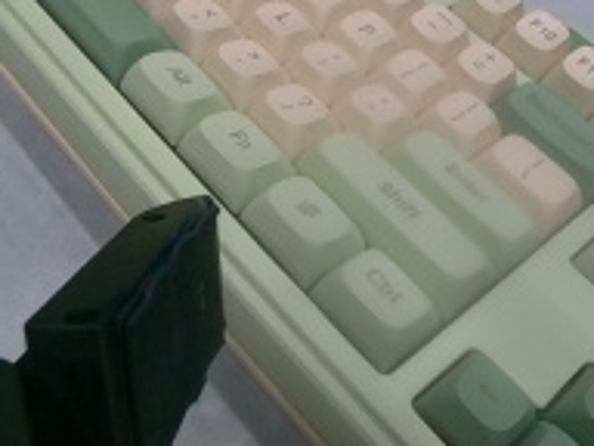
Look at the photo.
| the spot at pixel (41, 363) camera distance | 7.0 centimetres |
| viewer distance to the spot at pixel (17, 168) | 17.2 centimetres |
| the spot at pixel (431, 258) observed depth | 14.0 centimetres |
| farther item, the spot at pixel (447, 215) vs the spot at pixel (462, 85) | the spot at pixel (462, 85) |
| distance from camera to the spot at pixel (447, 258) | 14.0 centimetres |
